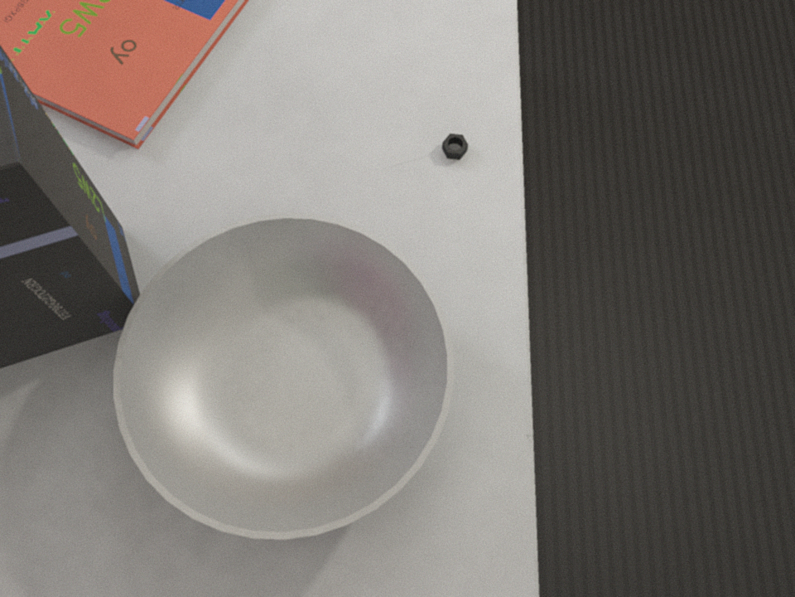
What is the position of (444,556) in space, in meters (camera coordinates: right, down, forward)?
(0.022, 0.120, 0.360)

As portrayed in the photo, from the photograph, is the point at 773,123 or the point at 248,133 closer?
the point at 248,133

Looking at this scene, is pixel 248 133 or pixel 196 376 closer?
pixel 196 376

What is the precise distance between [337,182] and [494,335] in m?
0.12

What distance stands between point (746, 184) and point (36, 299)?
3.637 ft

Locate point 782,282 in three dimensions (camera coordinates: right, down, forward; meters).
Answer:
(0.560, -0.023, 1.128)

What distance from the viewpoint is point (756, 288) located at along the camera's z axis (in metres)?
1.12

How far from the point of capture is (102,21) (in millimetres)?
459

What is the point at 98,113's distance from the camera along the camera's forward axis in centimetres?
43.5

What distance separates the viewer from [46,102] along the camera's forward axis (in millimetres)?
447

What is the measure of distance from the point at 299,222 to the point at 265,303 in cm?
4.8

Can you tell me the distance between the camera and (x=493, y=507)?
1.210ft

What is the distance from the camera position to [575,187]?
118.0 centimetres

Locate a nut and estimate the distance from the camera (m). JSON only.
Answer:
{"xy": [455, 140], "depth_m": 0.441}

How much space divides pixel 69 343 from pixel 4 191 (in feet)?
0.46

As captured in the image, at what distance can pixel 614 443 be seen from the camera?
3.395ft

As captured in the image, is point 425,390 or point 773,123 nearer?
point 425,390

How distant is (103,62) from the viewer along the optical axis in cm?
44.8
